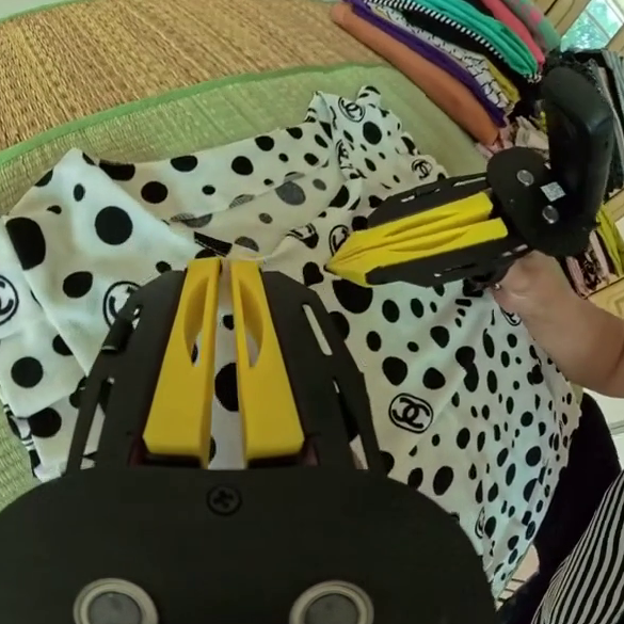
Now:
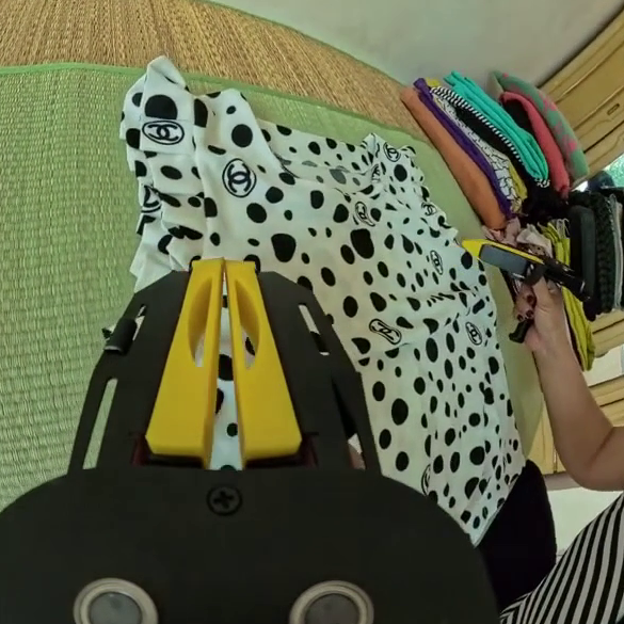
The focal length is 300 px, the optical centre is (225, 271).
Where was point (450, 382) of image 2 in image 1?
[499, 395]
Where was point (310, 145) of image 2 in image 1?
[235, 165]
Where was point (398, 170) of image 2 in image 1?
[368, 130]
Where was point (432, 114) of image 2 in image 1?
[377, 28]
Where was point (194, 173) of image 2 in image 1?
[60, 349]
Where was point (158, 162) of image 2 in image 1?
[6, 359]
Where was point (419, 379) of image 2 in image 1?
[465, 430]
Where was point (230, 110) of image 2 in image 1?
[78, 193]
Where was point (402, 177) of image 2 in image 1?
[377, 137]
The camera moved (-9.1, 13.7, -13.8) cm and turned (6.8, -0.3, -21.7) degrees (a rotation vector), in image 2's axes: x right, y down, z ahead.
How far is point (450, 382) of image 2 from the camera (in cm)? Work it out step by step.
In image 1: (499, 395)
Lens distortion: too large to triangulate
Estimated depth ≈ 37.7 cm
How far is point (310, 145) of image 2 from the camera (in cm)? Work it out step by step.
In image 1: (235, 165)
Lens distortion: too large to triangulate
Estimated depth ≈ 43.1 cm
